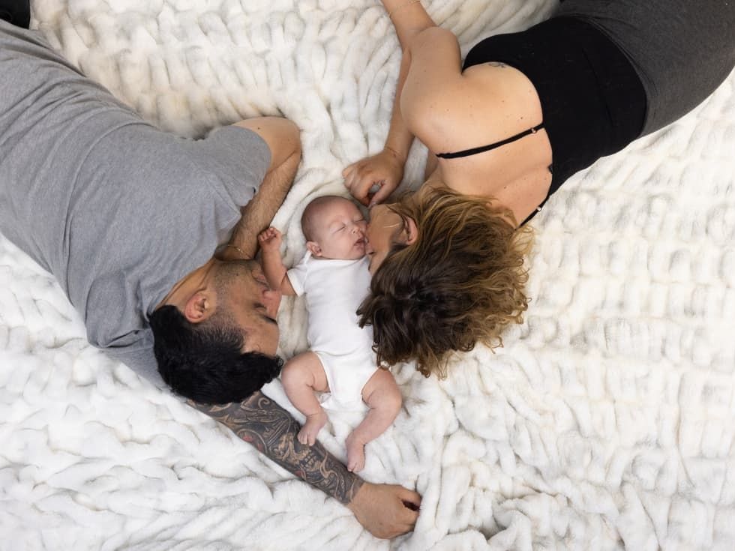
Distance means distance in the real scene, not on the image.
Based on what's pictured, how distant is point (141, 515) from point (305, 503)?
395 millimetres

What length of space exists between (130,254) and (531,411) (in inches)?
39.8

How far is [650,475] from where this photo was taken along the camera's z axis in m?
1.61

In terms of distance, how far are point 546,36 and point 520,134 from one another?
0.24 m

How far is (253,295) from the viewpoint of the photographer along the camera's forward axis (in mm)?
1498

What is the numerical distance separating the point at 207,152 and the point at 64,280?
434 millimetres

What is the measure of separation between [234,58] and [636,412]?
4.39 ft

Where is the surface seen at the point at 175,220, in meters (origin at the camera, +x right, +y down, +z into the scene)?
(-0.40, -0.11, 1.36)

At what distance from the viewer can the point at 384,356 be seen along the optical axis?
153 cm

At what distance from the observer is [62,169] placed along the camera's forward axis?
1380 millimetres

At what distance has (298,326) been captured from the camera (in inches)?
67.5

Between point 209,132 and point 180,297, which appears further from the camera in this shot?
point 209,132

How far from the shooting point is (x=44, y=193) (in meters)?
1.40

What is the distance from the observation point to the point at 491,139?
1334mm

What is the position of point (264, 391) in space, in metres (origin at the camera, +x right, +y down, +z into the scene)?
(-0.26, 0.30, 1.69)

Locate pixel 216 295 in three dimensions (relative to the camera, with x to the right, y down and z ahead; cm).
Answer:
(-33, 4, 144)

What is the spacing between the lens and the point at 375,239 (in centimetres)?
156

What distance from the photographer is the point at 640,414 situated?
1.62m

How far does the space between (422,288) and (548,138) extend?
0.41 metres

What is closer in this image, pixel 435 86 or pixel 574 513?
pixel 435 86
